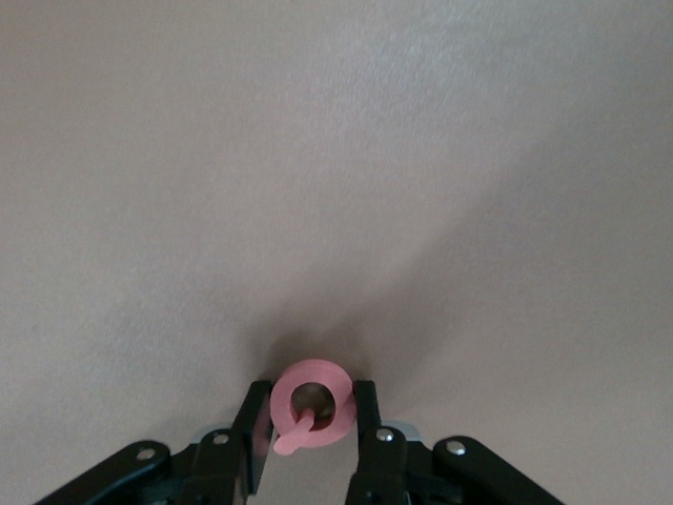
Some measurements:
The range from the camera to the point at (156, 301) is 15.6 centimeters.
From the letter near (310, 413) to the point at (156, 301) it is 7.3 centimeters.
The camera is separated from the letter near (310, 413) by 15.3 centimeters.
Seen from the camera, the point at (365, 420) lies at a depth of 12.6 centimeters.
Of the point at (459, 469) and the point at (153, 36), the one sitting further away is the point at (153, 36).
The depth of the point at (121, 75) is 14.8 centimeters.
The z-distance from the camera to the point at (276, 60) is 14.8 centimeters.
The estimated depth of the point at (344, 206) from the camera is 15.3 centimeters.
